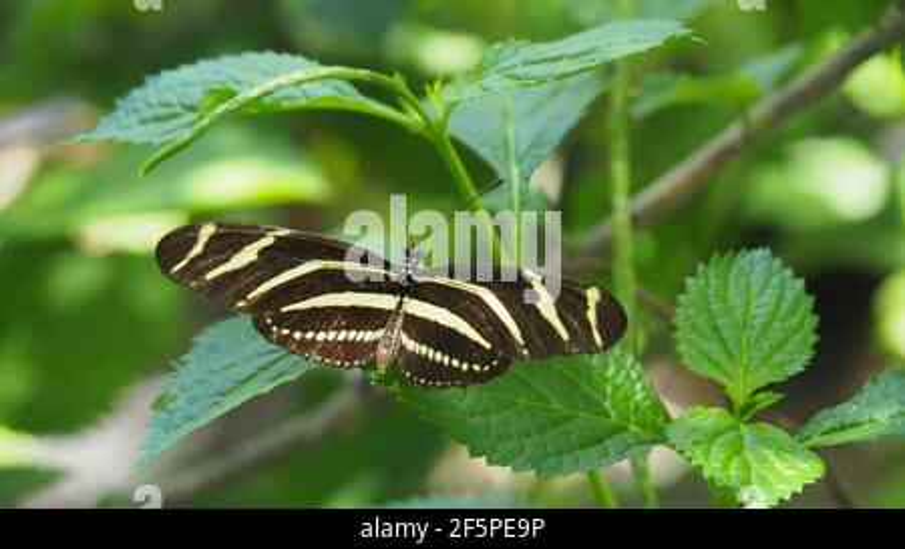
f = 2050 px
How far is the point at column 459, row 356 from me, looking through this camera? Use millimeters. No need to be exact. -> Around 335 mm.
What is the depth value of the zebra longwing butterfly @ column 387, row 304? Use millimeters. No need to be exact. -> Around 352 mm.
I'd like to know the distance between the point at column 256, row 238 and the zebra longwing butterfly @ column 387, row 304. Use millimeters. No need to be exact. -> Around 25 mm.
For the log: distance between the point at column 459, row 356 and the point at column 556, row 425? Use millimeters. No need to be exact. -> Around 21 mm.
